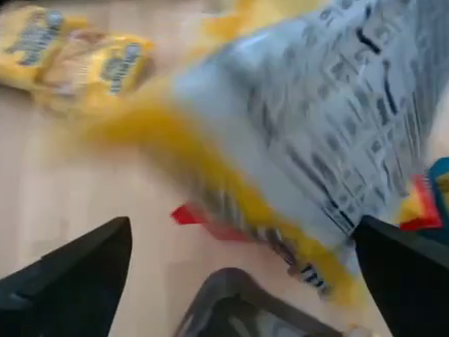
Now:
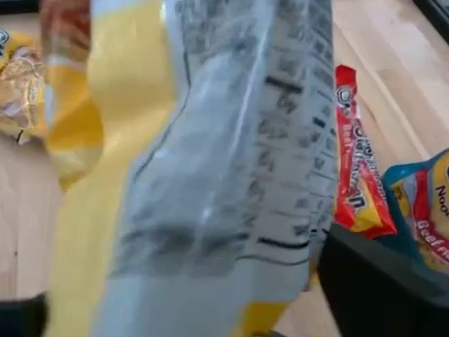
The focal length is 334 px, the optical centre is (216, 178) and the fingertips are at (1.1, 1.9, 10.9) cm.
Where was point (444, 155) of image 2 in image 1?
out of view
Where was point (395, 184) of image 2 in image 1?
[443, 177]
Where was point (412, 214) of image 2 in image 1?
out of view
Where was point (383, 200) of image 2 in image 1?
[429, 192]
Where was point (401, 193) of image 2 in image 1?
[448, 186]
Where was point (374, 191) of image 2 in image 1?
[419, 182]
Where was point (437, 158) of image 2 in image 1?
out of view
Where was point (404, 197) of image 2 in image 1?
out of view
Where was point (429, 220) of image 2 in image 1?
out of view
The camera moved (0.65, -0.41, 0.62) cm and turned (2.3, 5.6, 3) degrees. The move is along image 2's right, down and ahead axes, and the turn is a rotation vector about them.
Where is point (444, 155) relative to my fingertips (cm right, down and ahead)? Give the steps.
Match in image 1: out of view, so can't triangulate
Estimated depth ≈ 26.8 cm
Right of the camera ≈ 18.5 cm
Down from the camera ≈ -1.9 cm
Offset = (right, down, depth) − fingertips = (18.5, -1.9, 26.8) − (1.1, 1.9, 10.9) = (17.4, -3.8, 15.9) cm
If I closed now, would that point be between the fingertips? no
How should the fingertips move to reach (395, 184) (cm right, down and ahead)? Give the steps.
Match in image 1: (443, 177)
Lens distortion: small
With the camera's turn undone = (443, 177) rotated by (-2.3, -5.6, -3) degrees = (398, 180)
Shift in y = 180 − 184 = -4 px, too small to triangulate
Estimated depth ≈ 30.5 cm
Right of the camera ≈ 16.5 cm
Down from the camera ≈ 0.6 cm
Offset = (right, down, depth) − fingertips = (16.5, 0.6, 30.5) − (1.1, 1.9, 10.9) = (15.4, -1.3, 19.6) cm
If I closed now, would that point be between the fingertips? no
